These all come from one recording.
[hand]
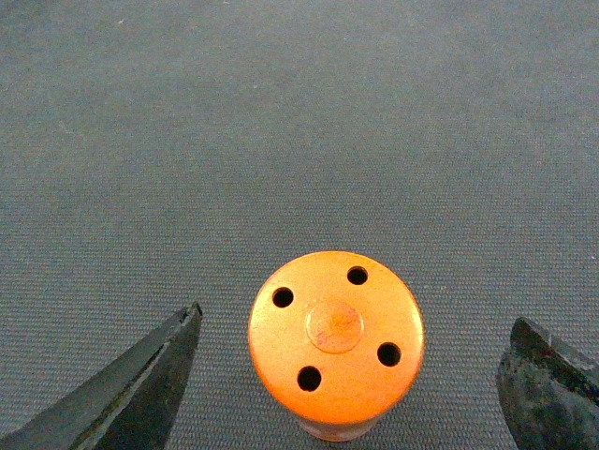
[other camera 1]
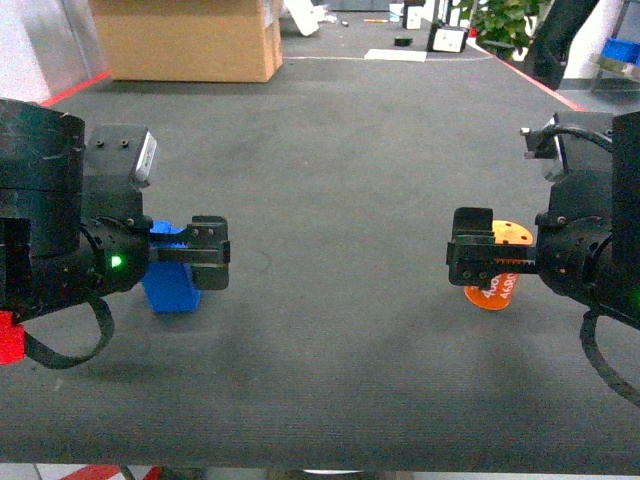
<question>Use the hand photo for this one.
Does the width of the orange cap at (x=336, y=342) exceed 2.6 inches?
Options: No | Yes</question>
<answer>No</answer>
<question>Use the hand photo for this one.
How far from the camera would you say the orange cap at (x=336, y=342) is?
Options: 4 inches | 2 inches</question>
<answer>4 inches</answer>
